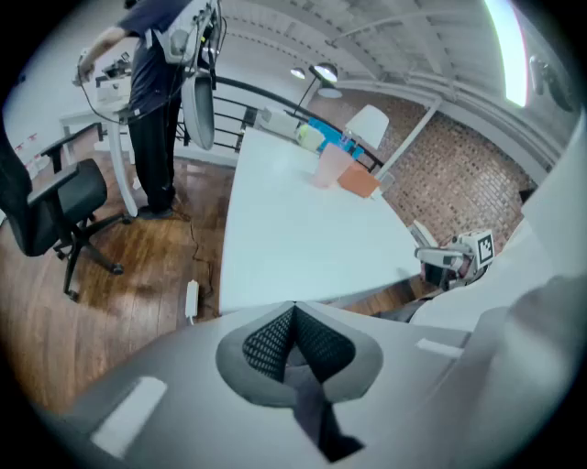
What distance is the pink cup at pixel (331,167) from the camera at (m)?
0.303
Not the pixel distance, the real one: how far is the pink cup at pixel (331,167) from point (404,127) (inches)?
115.4
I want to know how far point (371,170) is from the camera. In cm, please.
228.0
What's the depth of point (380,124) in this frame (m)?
0.515
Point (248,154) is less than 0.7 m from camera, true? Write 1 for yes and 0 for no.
1
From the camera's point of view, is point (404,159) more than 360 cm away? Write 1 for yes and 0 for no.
0
